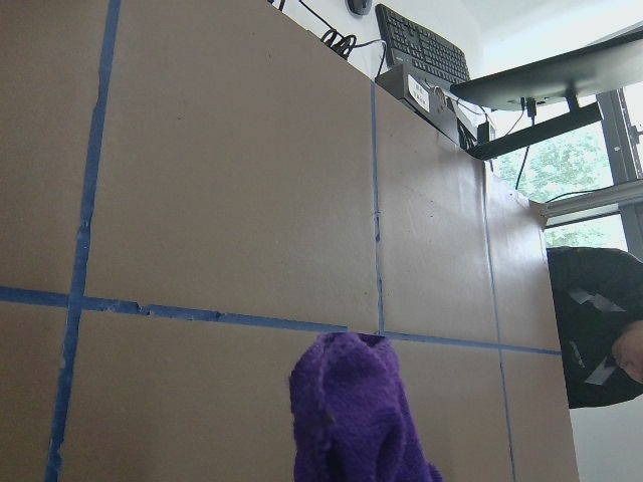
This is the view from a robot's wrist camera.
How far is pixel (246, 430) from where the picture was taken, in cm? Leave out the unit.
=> 43.8
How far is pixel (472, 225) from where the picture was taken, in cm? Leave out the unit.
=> 93.9
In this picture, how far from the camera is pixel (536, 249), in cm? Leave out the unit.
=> 122.5
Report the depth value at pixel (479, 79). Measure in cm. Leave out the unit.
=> 88.4
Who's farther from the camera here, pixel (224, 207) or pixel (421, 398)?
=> pixel (421, 398)
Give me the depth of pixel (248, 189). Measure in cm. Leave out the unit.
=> 50.0
